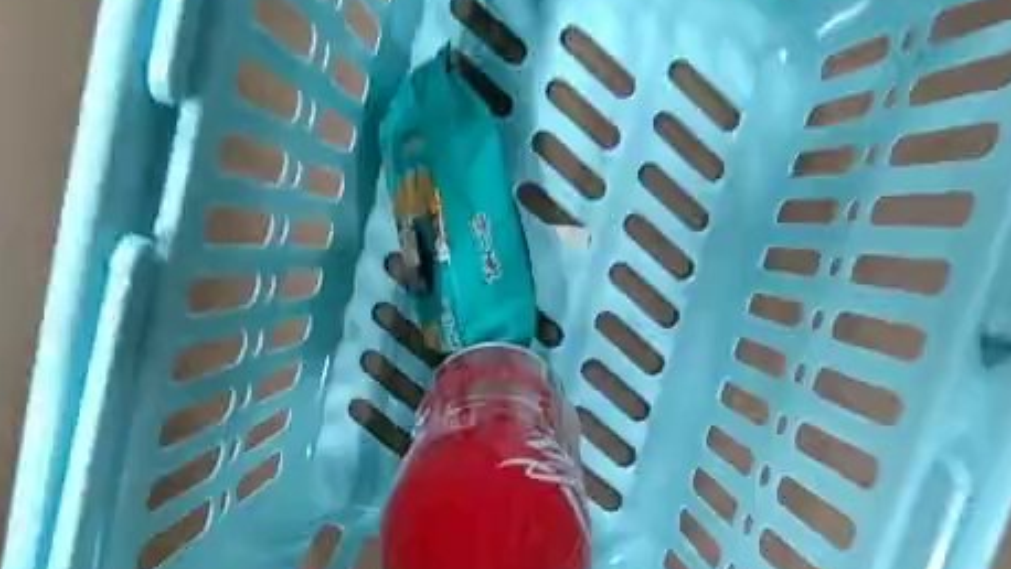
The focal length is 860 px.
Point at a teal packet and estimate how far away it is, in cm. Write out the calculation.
Location: (440, 137)
Opposite edges: (393, 214), (510, 191)
Span in pixels = √((510 - 393)² + (214 - 191)²) = 119 px
True span ≈ 4.8 cm
Depth = focal length × true span / span in pixels = 860 × 4.8 / 119 = 34.7 cm
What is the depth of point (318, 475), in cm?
38.0
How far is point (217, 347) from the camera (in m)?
0.256
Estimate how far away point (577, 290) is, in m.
0.374
